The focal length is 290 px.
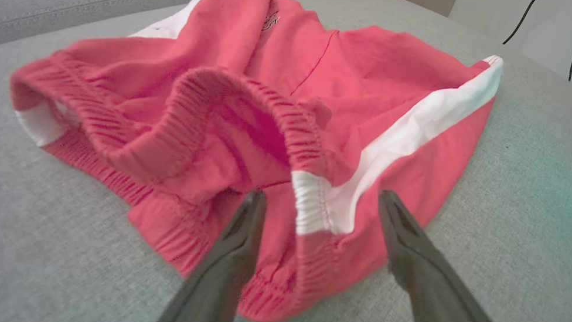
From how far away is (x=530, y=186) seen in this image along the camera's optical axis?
0.190 meters

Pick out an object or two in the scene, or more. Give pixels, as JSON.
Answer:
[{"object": "elastic waistband", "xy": [299, 131]}]

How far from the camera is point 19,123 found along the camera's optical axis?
0.542ft

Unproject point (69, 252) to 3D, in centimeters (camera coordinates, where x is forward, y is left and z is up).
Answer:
(11.8, 8.5, -3.6)

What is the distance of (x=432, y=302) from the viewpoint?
0.059 metres

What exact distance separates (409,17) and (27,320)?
19.11 inches

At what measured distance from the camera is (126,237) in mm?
125

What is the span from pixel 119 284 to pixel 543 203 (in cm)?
26.1

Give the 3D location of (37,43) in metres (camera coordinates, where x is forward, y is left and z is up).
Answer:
(0.239, 0.190, 0.090)

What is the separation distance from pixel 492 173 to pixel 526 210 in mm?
33

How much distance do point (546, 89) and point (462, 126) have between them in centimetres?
24.3

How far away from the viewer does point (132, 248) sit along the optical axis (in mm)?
121

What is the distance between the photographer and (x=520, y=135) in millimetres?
231

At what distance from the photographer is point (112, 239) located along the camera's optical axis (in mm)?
124

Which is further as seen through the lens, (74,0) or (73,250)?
(74,0)

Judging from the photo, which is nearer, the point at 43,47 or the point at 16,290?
the point at 16,290

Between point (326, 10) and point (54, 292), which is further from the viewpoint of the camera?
point (326, 10)

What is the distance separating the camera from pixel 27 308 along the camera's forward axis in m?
0.103
